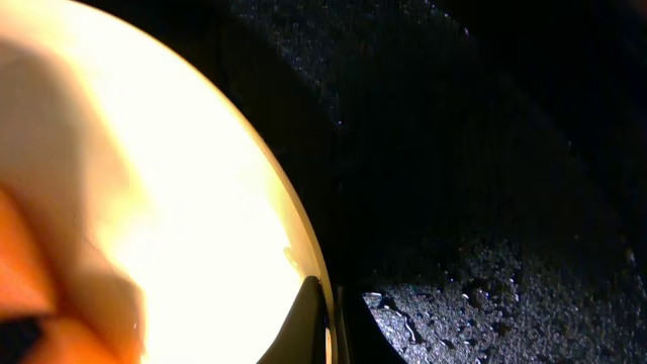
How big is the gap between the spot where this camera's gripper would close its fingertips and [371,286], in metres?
0.017

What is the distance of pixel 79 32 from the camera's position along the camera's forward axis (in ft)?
0.311

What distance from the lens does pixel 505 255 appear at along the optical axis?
91mm

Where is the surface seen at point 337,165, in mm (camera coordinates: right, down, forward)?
(5, -4, 95)

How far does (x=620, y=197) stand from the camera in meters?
0.083

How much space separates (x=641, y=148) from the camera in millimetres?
80

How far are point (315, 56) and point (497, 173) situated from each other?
0.059 metres

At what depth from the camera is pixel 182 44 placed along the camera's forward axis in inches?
3.81

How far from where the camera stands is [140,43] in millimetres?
92

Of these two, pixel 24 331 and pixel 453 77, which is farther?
pixel 24 331

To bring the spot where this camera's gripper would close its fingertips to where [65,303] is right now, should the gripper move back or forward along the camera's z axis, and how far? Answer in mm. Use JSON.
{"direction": "forward", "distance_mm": 25}

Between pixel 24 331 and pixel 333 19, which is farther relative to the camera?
pixel 24 331

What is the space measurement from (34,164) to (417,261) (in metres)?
0.130

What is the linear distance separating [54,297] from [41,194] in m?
0.038

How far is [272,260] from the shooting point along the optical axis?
99mm

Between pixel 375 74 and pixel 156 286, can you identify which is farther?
pixel 156 286

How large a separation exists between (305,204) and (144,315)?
0.073m

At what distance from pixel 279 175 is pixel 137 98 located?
0.049m

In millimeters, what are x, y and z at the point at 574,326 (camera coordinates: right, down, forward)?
(72, 41, 91)

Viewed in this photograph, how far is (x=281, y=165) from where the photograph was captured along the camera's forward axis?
0.094 metres

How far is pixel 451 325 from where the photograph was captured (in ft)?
0.323

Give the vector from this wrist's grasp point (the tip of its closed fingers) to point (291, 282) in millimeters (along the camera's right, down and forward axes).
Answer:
(-9, -4, 4)

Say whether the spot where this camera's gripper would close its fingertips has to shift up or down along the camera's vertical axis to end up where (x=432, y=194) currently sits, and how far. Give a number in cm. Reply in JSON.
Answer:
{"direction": "up", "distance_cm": 3.1}

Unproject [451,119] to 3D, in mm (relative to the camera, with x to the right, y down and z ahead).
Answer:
(35, -16, 87)

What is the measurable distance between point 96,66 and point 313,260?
0.086 meters
